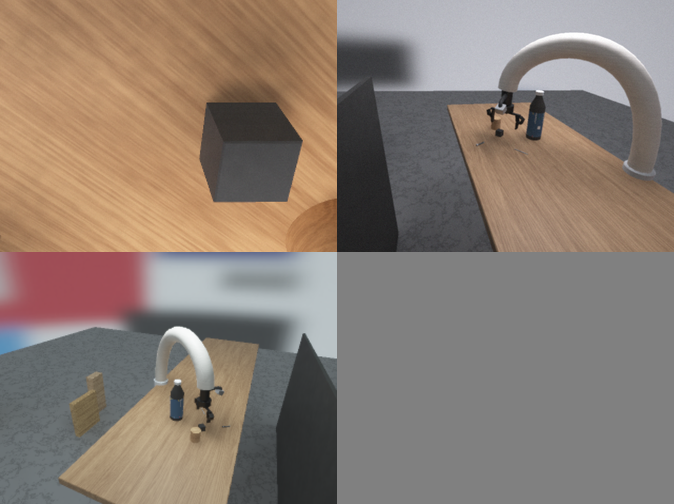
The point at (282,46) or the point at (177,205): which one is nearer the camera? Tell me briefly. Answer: That would be the point at (282,46).
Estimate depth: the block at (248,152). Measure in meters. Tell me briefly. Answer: Estimated at 0.146 m.
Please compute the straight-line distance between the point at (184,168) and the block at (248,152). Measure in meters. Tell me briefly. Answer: My estimate is 0.038 m.
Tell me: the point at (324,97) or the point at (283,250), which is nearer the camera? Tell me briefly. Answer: The point at (324,97) is in front.
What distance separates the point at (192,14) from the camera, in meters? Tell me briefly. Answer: Maybe 0.144 m.
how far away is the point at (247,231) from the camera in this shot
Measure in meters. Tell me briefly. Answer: 0.201 m from the camera.
